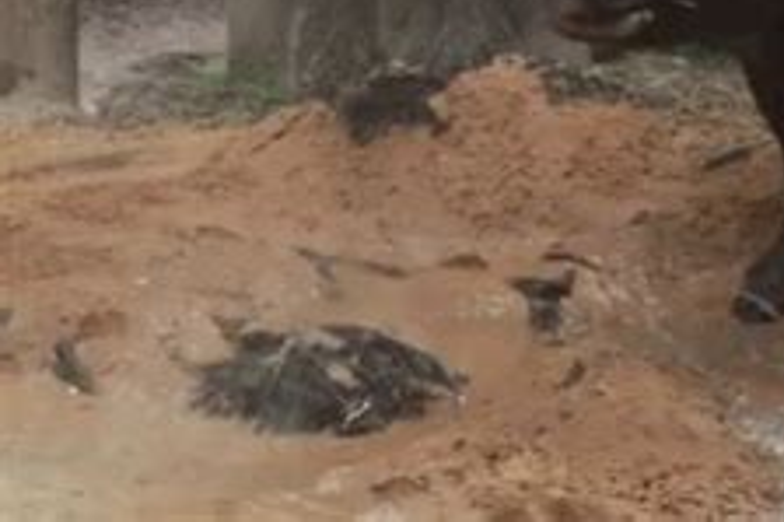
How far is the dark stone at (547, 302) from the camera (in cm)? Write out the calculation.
Edges: (548, 273), (548, 336)
True span ≈ 11.8 cm
Span in the image = 336 - 273 = 63 px
Focal length ≈ 4500 px
Distance from the camera = focal length × true span / span in the image = 4500 × 11.8 / 63 = 842.9 cm
